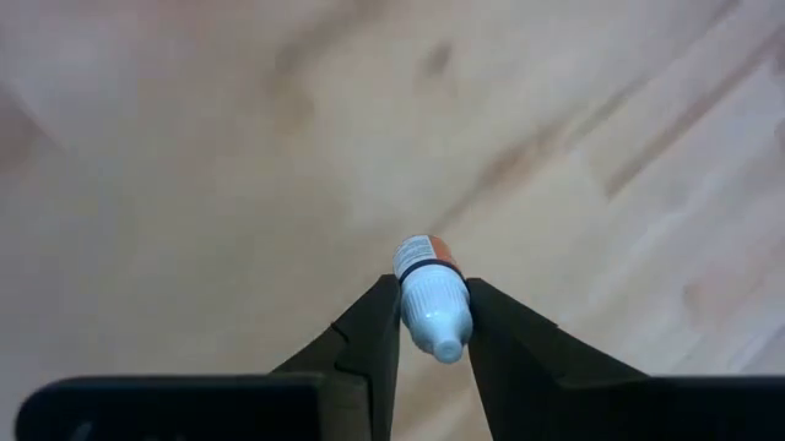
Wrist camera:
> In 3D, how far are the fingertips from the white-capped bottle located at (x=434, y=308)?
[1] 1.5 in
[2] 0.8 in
[2]
